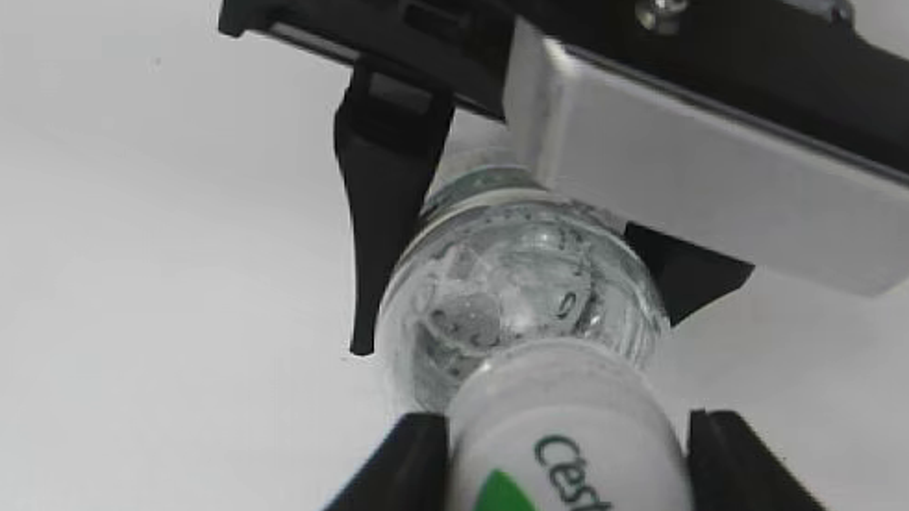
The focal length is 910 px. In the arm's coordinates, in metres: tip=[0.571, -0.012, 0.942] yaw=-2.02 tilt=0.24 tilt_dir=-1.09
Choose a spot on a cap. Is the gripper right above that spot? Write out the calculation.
Cap: at (567, 508)
Where the gripper would land: (572, 479)
Gap right in the picture ≈ -0.003 m
Gap up in the picture ≈ 0.004 m
Picture right, in the arm's axes = (cos(yaw), sin(yaw)) = (cos(-2.02), sin(-2.02)) = (-0.434, -0.901)
Picture up, in the arm's axes = (-sin(yaw), cos(yaw)) = (0.901, -0.434)
Move = gap right × picture right + gap up × picture up = -0.003 × (-0.434, -0.901) + 0.004 × (0.901, -0.434) = (0.005, 0.001) m
Goal = tip + move = (0.571, -0.012) + (0.005, 0.001) = (0.576, -0.011) m
Length of the move = √(0.005² + 0.001²) = 0.005 m
Lined up (within 0.02 m)? 0.005 < 0.02, so yes
